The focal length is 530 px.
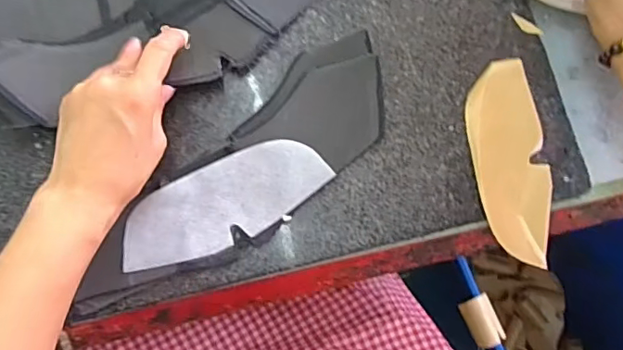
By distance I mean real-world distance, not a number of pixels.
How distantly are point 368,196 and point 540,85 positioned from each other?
0.17 meters

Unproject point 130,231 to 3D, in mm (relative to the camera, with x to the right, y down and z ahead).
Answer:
(-135, 42, 392)

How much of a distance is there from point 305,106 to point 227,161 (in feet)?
0.25

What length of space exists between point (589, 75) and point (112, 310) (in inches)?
16.77

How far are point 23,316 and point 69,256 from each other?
1.60 inches

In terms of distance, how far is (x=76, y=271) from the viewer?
0.32 meters

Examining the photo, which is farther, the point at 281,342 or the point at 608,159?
the point at 281,342

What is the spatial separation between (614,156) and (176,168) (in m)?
0.35

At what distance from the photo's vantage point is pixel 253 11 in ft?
1.40

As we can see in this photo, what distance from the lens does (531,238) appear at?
1.367 feet

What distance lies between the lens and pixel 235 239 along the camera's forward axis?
1.316 feet

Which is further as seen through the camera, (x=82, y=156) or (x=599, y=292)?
(x=599, y=292)

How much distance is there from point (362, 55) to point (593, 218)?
0.25 m

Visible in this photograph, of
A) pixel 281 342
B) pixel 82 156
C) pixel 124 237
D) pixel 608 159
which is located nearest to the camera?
pixel 82 156

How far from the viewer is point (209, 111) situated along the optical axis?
42.7 centimetres

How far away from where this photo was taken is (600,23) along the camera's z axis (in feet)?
1.31

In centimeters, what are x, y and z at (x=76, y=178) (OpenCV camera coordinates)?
(-14.8, 0.2, 33.1)

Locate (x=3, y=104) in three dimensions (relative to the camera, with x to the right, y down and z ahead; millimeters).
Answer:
(-224, -51, 380)

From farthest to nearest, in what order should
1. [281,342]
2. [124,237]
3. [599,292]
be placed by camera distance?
[599,292] > [281,342] > [124,237]

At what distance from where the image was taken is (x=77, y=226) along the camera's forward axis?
0.32m

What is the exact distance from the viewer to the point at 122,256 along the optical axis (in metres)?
0.39

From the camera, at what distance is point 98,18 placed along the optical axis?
0.43 meters

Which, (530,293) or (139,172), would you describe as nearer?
(139,172)
